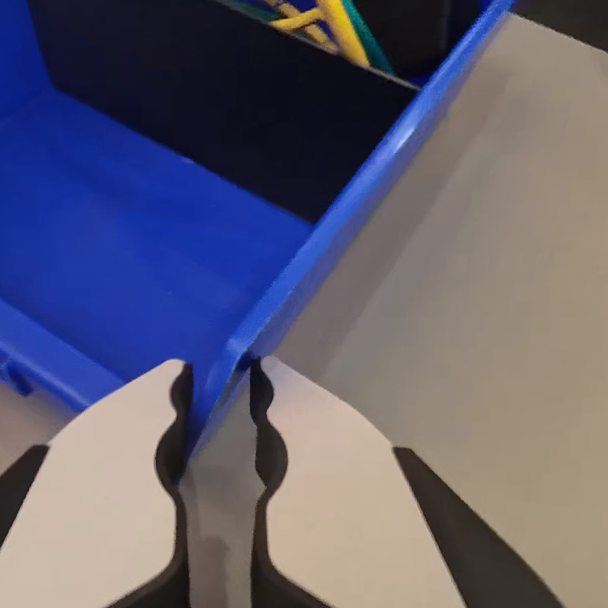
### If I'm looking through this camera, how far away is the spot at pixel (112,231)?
229 millimetres

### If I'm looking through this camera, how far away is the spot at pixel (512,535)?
185 millimetres

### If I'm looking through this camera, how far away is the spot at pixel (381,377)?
215 millimetres

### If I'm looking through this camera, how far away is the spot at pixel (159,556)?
64 millimetres

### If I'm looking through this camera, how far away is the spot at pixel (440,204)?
284 millimetres

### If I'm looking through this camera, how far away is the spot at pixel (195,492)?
168 millimetres

